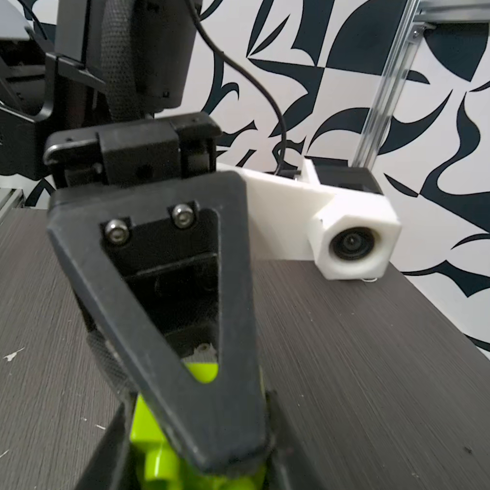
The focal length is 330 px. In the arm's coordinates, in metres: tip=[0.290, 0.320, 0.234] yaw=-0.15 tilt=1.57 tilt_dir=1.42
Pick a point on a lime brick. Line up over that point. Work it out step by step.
Lime brick: pixel (155, 463)
Going straight down, the gripper lands at: (209, 408)
Error right in the picture ≈ -0.013 m
Error up in the picture ≈ -0.022 m
Picture right, in the arm's axes = (cos(yaw), sin(yaw)) = (cos(-0.15), sin(-0.15)) = (0.989, -0.149)
Picture up, in the arm's axes = (-sin(yaw), cos(yaw)) = (0.149, 0.989)
Move = error right × picture right + error up × picture up = -0.013 × (0.989, -0.149) + (-0.022) × (0.149, 0.989) = (-0.016, -0.020) m
Target = tip + move = (0.290, 0.320) + (-0.016, -0.020) = (0.274, 0.300) m
Length of the move = √((-0.016)² + (-0.020)²) = 0.026 m
Lined up before moving (within 0.02 m)? 0.026 ≥ 0.02, so no
